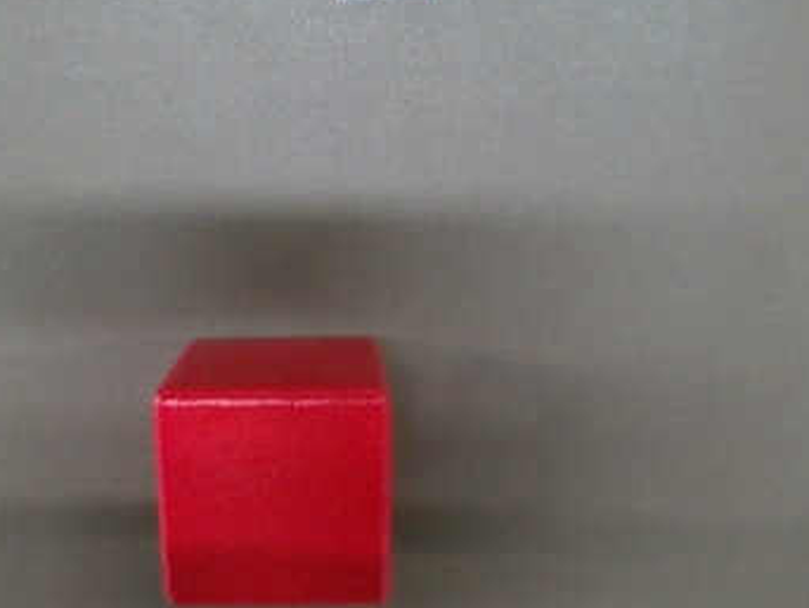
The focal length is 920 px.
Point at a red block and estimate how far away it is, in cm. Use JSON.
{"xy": [273, 427], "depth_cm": 19.2}
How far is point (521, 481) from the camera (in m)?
0.241
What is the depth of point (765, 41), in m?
0.215
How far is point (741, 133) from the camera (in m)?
0.220
